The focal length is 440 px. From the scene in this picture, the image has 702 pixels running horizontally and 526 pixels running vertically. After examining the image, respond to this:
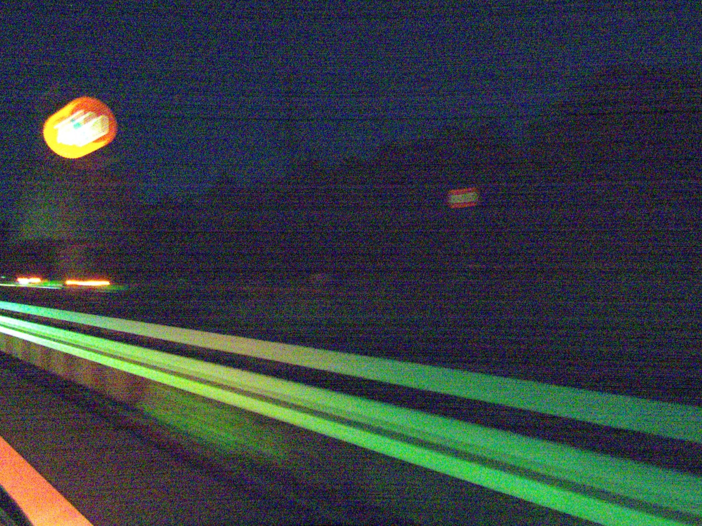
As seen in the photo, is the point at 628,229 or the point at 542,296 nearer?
the point at 542,296

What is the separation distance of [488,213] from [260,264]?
21.2 m

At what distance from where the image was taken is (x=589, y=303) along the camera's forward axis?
762 inches

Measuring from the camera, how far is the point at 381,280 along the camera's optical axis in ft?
101

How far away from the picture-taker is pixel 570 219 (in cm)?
2567

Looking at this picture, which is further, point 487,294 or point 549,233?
point 549,233

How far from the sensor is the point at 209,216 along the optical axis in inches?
1897

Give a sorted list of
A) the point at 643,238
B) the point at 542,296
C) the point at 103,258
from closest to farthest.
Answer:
the point at 542,296 < the point at 643,238 < the point at 103,258

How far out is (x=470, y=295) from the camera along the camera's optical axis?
23.9 meters

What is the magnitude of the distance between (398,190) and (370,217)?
22.8 ft

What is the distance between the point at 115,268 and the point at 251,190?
25702 mm

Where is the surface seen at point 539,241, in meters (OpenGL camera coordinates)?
(10.52, 1.17, -25.11)

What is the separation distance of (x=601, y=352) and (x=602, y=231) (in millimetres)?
22389

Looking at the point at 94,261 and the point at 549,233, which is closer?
the point at 549,233

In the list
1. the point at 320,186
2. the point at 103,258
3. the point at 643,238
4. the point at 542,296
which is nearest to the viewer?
the point at 542,296

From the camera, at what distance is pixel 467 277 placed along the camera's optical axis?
2731 cm

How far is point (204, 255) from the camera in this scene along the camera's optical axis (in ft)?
158

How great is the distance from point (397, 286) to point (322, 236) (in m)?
9.34

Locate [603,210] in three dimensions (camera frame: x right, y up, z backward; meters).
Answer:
(13.37, 2.70, -23.89)

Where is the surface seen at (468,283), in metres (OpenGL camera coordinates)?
(7.02, -1.18, -26.62)

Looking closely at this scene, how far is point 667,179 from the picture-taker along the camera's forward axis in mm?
24415

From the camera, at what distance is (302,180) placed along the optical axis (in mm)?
39230

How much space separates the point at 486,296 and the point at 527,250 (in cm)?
361
